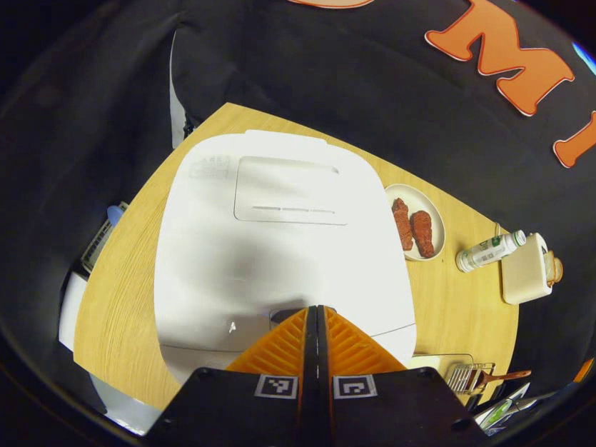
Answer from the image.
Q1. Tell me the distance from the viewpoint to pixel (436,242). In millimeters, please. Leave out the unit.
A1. 448

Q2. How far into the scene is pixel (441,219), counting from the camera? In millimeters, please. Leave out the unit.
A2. 472

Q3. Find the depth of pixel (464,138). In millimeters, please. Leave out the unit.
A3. 429

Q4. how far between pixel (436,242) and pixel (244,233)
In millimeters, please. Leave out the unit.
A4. 443

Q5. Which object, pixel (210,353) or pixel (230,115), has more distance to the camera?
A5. pixel (230,115)

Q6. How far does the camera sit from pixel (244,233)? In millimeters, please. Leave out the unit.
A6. 191

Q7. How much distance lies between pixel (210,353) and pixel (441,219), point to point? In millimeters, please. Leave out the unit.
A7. 544

